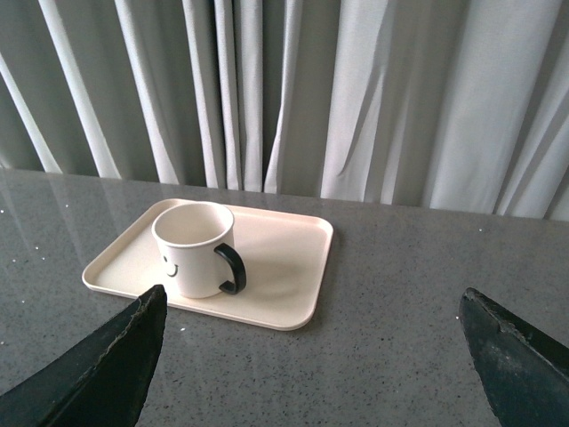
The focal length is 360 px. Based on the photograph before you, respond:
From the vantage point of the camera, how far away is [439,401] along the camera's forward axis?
1.048 feet

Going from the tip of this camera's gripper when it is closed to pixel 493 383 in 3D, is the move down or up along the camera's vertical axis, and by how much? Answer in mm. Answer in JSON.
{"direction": "down", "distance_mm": 18}

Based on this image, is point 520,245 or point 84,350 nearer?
point 84,350

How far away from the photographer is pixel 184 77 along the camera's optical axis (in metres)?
0.599

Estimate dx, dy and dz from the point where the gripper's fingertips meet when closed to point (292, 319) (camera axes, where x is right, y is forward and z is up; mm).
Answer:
(1, 301, -93)

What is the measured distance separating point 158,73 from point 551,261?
66.1 centimetres

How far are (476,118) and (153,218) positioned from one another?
0.520 meters

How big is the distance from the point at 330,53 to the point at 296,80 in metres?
0.062

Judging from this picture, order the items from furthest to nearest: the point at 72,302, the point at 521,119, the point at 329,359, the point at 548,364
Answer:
1. the point at 521,119
2. the point at 72,302
3. the point at 329,359
4. the point at 548,364

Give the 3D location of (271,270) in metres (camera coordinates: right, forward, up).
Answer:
(-0.018, 0.474, -0.071)

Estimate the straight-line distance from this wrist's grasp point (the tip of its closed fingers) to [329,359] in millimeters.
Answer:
287

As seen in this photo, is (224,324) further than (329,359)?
Yes

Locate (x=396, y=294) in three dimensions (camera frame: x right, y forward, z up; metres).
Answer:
(0.139, 0.437, -0.094)

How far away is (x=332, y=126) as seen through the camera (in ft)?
1.826

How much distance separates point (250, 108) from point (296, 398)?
1.397 feet

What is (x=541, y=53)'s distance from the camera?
0.429m

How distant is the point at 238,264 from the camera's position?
0.389 meters

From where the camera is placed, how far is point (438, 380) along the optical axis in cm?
33.7

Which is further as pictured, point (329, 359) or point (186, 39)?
point (186, 39)

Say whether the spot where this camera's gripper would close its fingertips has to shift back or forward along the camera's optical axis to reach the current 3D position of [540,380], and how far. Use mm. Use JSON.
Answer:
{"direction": "back", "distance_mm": 28}

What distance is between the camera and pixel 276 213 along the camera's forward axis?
57.8cm

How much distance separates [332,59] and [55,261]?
493mm

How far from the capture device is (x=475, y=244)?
52.6 cm

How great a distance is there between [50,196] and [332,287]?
0.562 m

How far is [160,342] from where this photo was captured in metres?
0.095

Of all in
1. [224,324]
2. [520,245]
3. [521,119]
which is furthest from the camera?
[520,245]

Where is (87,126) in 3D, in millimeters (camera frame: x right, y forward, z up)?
(-369, 657, 170)
